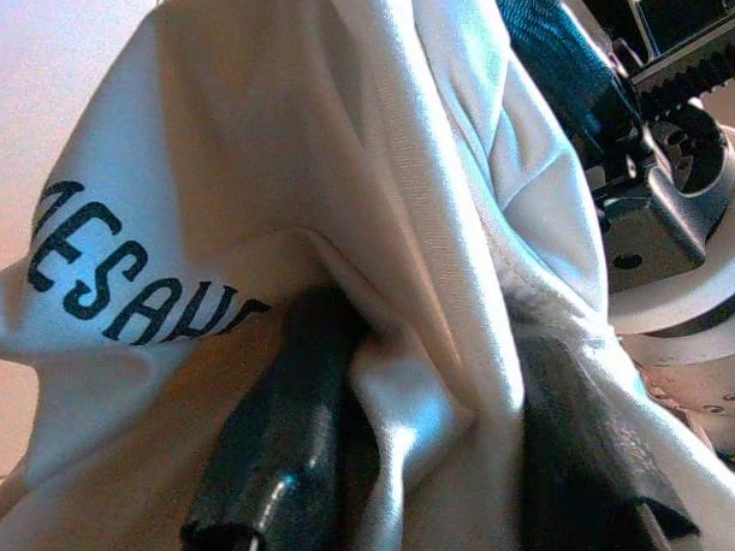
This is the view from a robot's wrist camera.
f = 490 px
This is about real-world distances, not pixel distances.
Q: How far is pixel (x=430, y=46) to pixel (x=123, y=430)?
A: 0.078 meters.
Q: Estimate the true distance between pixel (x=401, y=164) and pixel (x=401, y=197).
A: 0.005 meters.
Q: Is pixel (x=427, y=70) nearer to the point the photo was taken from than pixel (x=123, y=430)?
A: Yep.
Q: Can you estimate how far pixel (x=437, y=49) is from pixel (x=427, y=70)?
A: 0.008 meters.
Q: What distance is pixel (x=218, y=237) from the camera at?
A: 0.083 meters.
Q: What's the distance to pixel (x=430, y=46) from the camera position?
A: 0.068 meters.
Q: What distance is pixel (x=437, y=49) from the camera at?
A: 0.068 meters.
